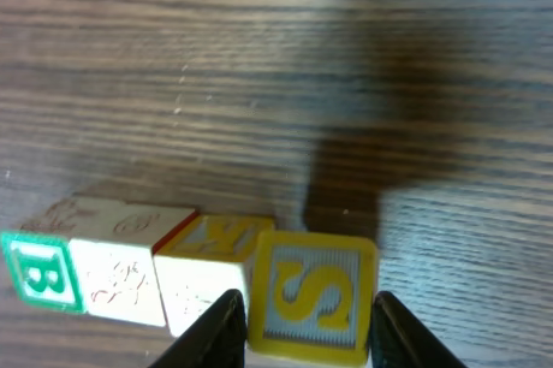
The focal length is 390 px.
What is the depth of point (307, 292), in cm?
9.7
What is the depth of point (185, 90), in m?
0.13
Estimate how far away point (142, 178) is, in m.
0.14
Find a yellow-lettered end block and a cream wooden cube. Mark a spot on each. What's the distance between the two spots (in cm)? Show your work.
Yellow-lettered end block: at (314, 267), depth ≈ 9.8 cm
Cream wooden cube: at (204, 260), depth ≈ 11.3 cm
Offset in the image plane ≈ 3.1 cm
Depth offset = 11.3 - 9.8 = 1.5 cm
Total distance = √(offset in the image plane² + depth offset²) = √(3.1² + 1.5²) = 3.4 cm
